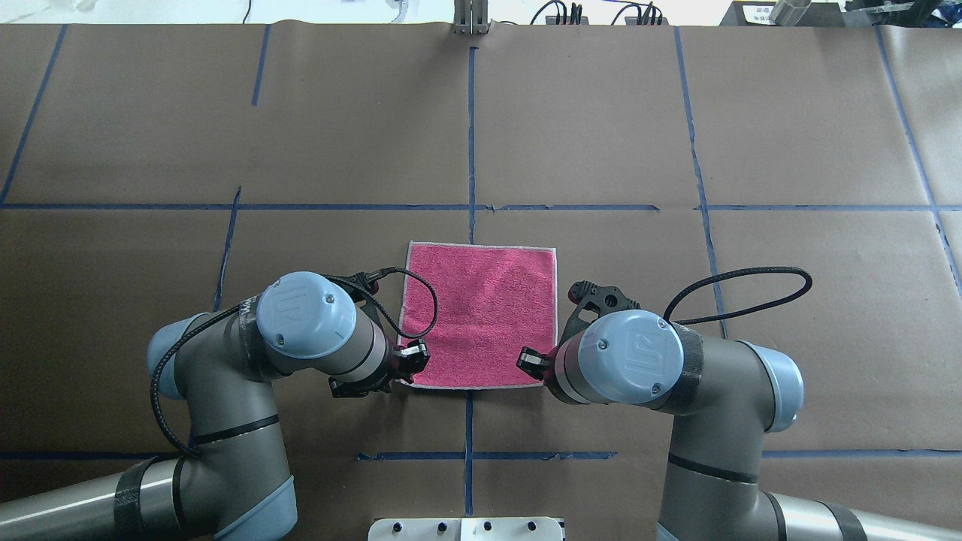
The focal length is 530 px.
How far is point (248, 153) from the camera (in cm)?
92.9
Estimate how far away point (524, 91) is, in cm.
98.3
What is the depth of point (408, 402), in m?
0.785
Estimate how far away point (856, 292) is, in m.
0.851
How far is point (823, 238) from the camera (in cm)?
88.9
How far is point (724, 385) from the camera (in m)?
0.446
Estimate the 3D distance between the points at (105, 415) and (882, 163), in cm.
133.3
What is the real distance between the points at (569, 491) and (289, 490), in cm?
40.2
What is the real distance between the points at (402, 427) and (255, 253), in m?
0.374
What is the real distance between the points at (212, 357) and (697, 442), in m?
0.436
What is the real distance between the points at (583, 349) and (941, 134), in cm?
94.7
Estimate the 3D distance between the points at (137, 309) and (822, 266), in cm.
110.1
